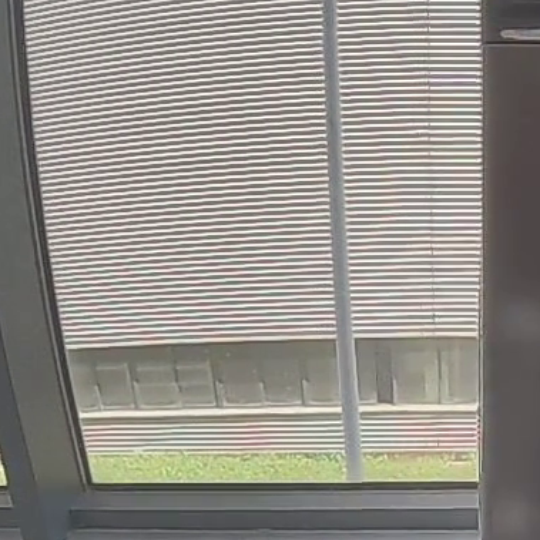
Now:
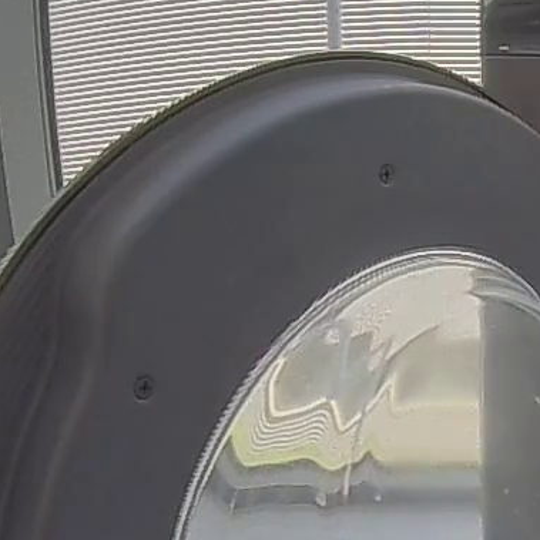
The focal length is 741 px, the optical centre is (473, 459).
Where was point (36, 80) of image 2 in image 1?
[10, 84]
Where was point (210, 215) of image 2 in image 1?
moved
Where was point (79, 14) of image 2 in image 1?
[75, 19]
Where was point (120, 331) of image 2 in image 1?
moved
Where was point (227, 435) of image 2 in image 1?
moved
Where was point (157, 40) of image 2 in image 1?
[141, 39]
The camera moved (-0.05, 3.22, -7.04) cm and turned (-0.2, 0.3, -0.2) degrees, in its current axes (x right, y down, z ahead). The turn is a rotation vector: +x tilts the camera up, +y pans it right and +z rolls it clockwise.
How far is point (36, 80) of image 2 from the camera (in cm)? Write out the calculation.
Match in image 1: (10, 84)
Lens distortion: too large to triangulate
Depth ≈ 108.1 cm
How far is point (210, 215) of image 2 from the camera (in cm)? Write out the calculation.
Match in image 1: it moved, so can't triangulate
Depth ≈ 22.5 cm
